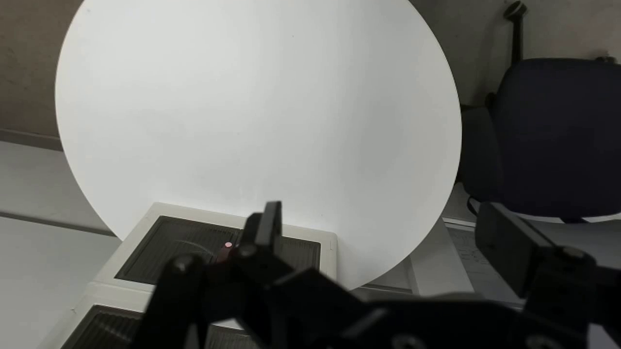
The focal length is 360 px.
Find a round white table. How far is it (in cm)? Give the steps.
Pixel: (262, 111)
Edge pixels: (62, 144), (460, 144)
Size in the image = 460 - 62 = 398 px
True size ≈ 92.8 cm
Distance from the camera = focal length · true size / size in the image = 360 · 92.8 / 398 = 83.9 cm
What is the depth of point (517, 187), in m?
1.063
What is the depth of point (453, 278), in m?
1.061
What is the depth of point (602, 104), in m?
1.004
